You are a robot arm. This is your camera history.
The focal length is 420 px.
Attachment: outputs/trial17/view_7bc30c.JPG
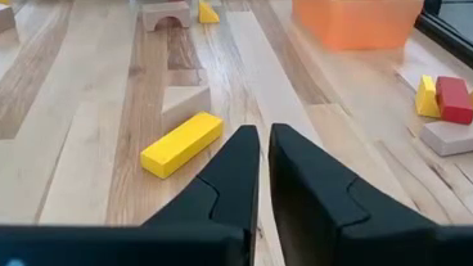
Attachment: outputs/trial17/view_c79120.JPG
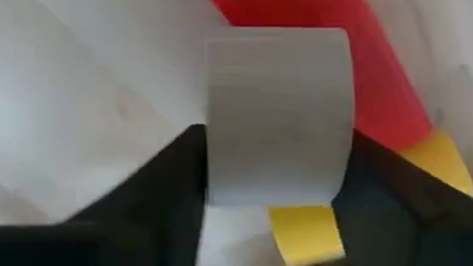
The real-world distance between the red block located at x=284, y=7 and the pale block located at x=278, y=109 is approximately 28mm.
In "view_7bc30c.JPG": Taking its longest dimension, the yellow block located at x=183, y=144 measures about 77mm.
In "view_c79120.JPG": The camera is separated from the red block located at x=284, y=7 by 102mm.
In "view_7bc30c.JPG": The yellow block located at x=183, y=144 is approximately 29mm in width.
